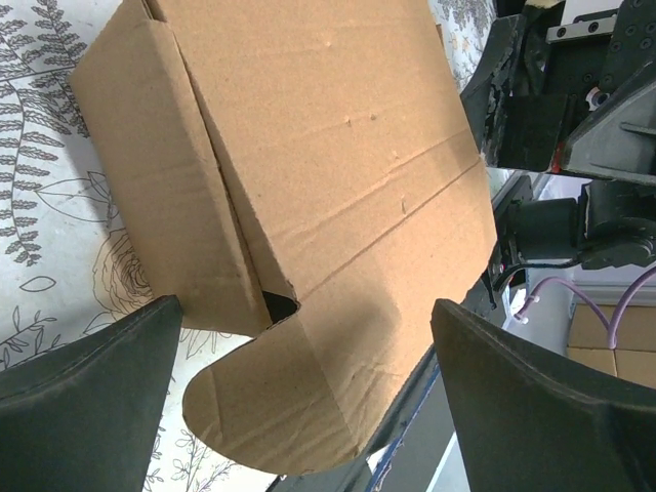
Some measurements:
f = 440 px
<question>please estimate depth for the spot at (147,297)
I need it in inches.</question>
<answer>6</answer>
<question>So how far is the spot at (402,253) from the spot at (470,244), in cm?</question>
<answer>7</answer>
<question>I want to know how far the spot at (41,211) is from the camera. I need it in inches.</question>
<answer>5</answer>
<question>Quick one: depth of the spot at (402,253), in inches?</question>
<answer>7</answer>
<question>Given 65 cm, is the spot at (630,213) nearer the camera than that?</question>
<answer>Yes.</answer>
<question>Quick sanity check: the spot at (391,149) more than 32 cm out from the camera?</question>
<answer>No.</answer>
